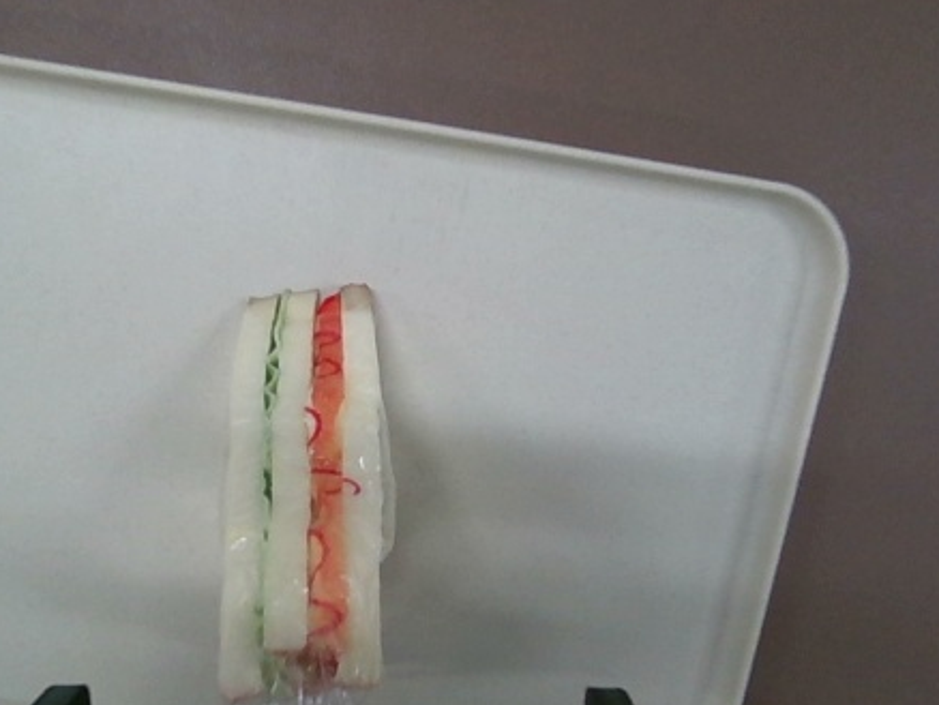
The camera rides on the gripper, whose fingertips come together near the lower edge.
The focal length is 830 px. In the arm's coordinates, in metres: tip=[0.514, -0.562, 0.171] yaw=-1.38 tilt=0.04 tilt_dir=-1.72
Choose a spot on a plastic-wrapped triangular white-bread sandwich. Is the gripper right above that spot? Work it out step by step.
Plastic-wrapped triangular white-bread sandwich: pixel (307, 476)
Spot straight below the gripper: (353, 553)
Error right in the image ~ -0.014 m
Error up in the image ~ 0.020 m
Image right, in the arm's axes = (cos(yaw), sin(yaw)) = (cos(-1.38), sin(-1.38)) = (0.190, -0.982)
Image up, in the arm's axes = (-sin(yaw), cos(yaw)) = (0.982, 0.190)
Move = error right * image right + error up * image up = -0.014 * (0.190, -0.982) + 0.020 * (0.982, 0.190) = (0.017, 0.018) m
Goal = tip + move = (0.514, -0.562) + (0.017, 0.018) = (0.531, -0.544) m
Distance to move = sqrt(0.017**2 + 0.018**2) = 0.025 m
Lined up (within 0.02 m)? 0.025 >= 0.02, so no
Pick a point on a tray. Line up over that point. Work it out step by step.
Tray: pixel (37, 241)
Spot straight below the gripper: (353, 553)
Error right in the image ~ -0.115 m
Error up in the image ~ 0.097 m
Image right, in the arm's axes = (cos(yaw), sin(yaw)) = (cos(-1.38), sin(-1.38)) = (0.190, -0.982)
Image up, in the arm's axes = (-sin(yaw), cos(yaw)) = (0.982, 0.190)
Move = error right * image right + error up * image up = -0.115 * (0.190, -0.982) + 0.097 * (0.982, 0.190) = (0.073, 0.131) m
Goal = tip + move = (0.514, -0.562) + (0.073, 0.131) = (0.587, -0.431) m
Distance to move = sqrt(0.073**2 + 0.131**2) = 0.150 m
Already lined up (within 0.02 m)? 0.150 >= 0.02, so no
